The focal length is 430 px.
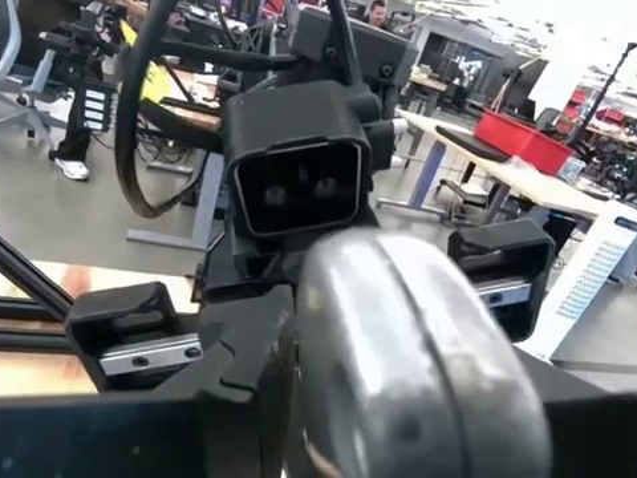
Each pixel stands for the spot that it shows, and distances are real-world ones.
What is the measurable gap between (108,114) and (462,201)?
9.785 ft

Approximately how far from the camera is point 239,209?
0.155 meters

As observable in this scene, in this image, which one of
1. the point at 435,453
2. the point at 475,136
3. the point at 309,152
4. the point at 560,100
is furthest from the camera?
the point at 560,100

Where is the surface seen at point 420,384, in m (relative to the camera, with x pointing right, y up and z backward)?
(0.014, -0.020, -0.059)

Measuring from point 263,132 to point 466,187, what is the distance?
4.283m

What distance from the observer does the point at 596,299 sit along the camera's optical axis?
10.621ft

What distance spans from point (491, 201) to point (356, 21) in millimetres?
3786

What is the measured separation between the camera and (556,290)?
2097 millimetres

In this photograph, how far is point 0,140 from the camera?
2464 millimetres

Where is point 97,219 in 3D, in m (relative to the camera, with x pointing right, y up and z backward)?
(-1.089, 0.095, -2.087)

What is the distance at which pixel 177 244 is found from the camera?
2.140 meters

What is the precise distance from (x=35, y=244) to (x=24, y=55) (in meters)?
1.221

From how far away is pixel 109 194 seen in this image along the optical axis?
2342 millimetres

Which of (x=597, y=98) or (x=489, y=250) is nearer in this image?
(x=489, y=250)

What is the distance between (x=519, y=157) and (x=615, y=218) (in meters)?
0.991

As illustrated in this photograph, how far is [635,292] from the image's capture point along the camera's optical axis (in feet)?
11.785

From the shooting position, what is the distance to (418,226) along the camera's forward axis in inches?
135.09

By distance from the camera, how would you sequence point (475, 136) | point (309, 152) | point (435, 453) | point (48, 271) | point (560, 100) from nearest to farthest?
point (435, 453), point (309, 152), point (48, 271), point (475, 136), point (560, 100)

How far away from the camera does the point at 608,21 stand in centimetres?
368.1

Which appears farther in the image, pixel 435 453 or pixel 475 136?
pixel 475 136

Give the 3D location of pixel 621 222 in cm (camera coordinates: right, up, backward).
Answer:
(128.1, 7.0, -184.6)

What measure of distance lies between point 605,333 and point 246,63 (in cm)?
325.5

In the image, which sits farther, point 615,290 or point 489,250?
point 615,290
